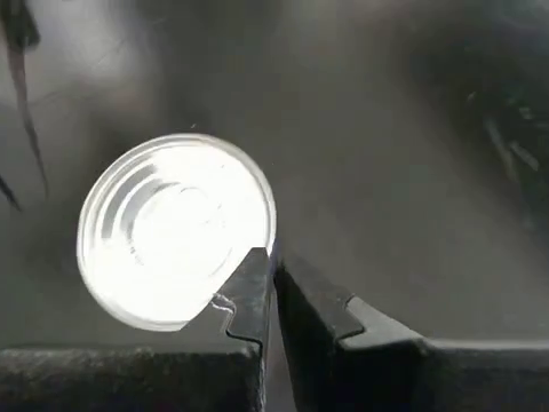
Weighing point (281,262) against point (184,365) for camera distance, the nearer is point (184,365).
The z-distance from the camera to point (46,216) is 19.5 cm.
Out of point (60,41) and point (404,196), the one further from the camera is point (60,41).
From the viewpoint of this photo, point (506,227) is 18.5 cm away.
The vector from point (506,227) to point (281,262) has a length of 14.0 cm.
